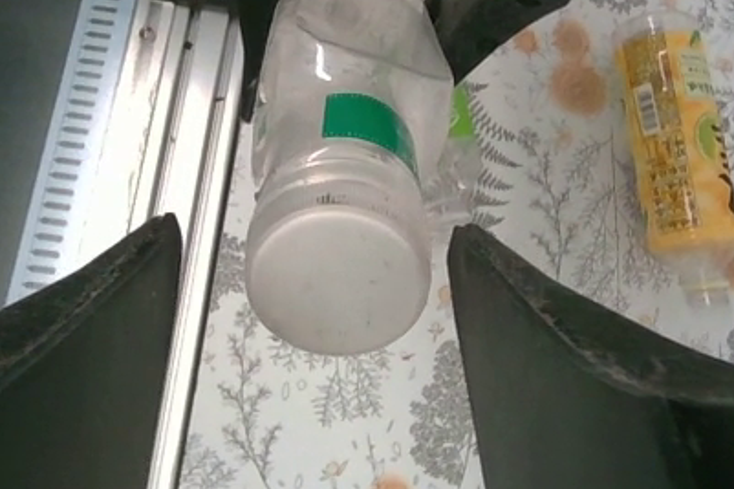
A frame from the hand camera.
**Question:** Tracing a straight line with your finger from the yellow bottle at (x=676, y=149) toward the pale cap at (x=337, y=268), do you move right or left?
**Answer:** left

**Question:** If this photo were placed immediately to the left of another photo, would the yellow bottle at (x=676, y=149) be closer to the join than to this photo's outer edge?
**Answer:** yes

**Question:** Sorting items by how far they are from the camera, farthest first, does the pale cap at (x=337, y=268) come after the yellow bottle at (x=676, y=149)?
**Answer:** yes

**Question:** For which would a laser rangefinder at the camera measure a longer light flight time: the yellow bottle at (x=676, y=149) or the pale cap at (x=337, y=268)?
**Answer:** the yellow bottle

